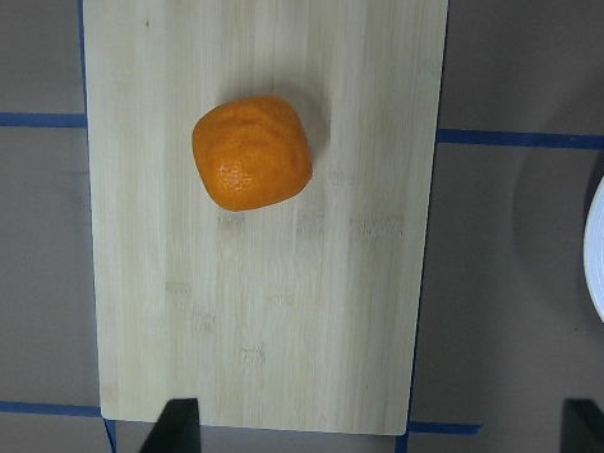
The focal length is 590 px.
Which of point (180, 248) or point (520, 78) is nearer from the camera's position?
point (520, 78)

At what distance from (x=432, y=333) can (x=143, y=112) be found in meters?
0.271

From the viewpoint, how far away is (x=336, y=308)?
1.466 ft

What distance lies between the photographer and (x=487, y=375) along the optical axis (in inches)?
18.39

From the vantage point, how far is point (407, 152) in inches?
16.18

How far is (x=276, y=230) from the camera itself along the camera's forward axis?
0.432 meters

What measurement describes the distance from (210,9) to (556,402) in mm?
397

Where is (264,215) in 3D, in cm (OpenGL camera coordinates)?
(-2.7, 0.8, -43.0)

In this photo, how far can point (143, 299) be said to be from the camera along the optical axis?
0.454 m

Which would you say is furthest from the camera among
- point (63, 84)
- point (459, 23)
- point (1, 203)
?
point (1, 203)

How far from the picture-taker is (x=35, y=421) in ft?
1.654

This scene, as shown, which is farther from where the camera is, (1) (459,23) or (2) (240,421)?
(2) (240,421)

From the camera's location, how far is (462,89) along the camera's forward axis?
407mm

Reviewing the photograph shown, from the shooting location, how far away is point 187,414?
14.0 centimetres

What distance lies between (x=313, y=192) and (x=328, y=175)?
1.6 cm

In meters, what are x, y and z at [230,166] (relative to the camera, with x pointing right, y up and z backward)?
(-0.042, 0.035, -0.349)

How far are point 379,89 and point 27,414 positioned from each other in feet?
1.266

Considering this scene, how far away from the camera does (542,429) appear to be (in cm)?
47.8

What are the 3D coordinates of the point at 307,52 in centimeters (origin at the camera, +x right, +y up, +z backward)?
(0.3, 11.8, -39.7)

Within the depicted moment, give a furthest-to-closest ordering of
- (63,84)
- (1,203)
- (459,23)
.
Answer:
1. (1,203)
2. (63,84)
3. (459,23)

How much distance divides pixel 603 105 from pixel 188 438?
38.0 centimetres

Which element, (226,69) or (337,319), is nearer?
(226,69)

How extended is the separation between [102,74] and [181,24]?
6.6cm
